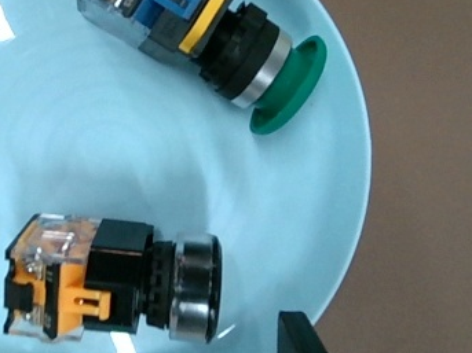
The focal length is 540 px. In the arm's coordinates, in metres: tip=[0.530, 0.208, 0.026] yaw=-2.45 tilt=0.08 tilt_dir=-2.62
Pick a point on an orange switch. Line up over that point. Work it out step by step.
Orange switch: at (112, 282)
Spot straight below the gripper: (123, 325)
Error right in the picture ≈ -0.003 m
Error up in the picture ≈ 0.013 m
Picture right, in the arm's axes = (cos(yaw), sin(yaw)) = (cos(-2.45), sin(-2.45)) = (-0.770, -0.638)
Picture up, in the arm's axes = (-sin(yaw), cos(yaw)) = (0.638, -0.770)
Move = error right × picture right + error up × picture up = -0.003 × (-0.770, -0.638) + 0.013 × (0.638, -0.770) = (0.011, -0.008) m
Target = tip + move = (0.530, 0.208) + (0.011, -0.008) = (0.541, 0.200) m
Distance to move = √(0.011² + (-0.008)²) = 0.014 m
Already lined up (within 0.02 m)? 0.014 < 0.02, so yes
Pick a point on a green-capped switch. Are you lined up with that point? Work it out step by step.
Green-capped switch: at (197, 26)
Spot straight below the gripper: (123, 325)
Error right in the picture ≈ 0.025 m
Error up in the picture ≈ 0.091 m
Picture right, in the arm's axes = (cos(yaw), sin(yaw)) = (cos(-2.45), sin(-2.45)) = (-0.770, -0.638)
Picture up, in the arm's axes = (-sin(yaw), cos(yaw)) = (0.638, -0.770)
Move = error right × picture right + error up × picture up = 0.025 × (-0.770, -0.638) + 0.091 × (0.638, -0.770) = (0.039, -0.086) m
Target = tip + move = (0.530, 0.208) + (0.039, -0.086) = (0.569, 0.122) m
Distance to move = √(0.039² + (-0.086)²) = 0.094 m
Lined up (within 0.02 m)? 0.094 ≥ 0.02, so no
